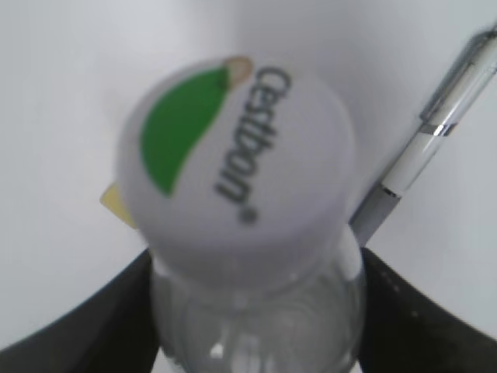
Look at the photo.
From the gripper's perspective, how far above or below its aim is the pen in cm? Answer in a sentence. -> Moving 5.4 cm up aligns it.
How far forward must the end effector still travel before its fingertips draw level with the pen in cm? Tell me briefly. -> Approx. 6.1 cm.
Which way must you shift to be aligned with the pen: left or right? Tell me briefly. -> Right, judging by the image.
